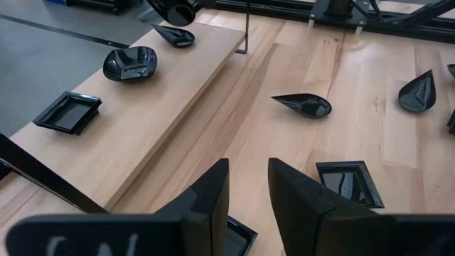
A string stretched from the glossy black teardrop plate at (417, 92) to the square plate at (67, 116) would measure fifty-three centimetres.
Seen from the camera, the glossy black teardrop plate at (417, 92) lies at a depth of thirty-seven centimetres.
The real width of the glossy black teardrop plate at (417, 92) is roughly six centimetres.
